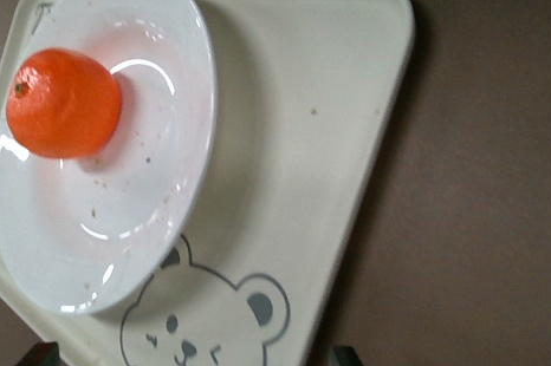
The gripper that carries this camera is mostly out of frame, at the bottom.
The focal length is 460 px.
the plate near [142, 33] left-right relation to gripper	left
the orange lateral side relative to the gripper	left
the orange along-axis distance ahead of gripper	13.0 cm
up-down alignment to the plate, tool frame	14.7 cm up
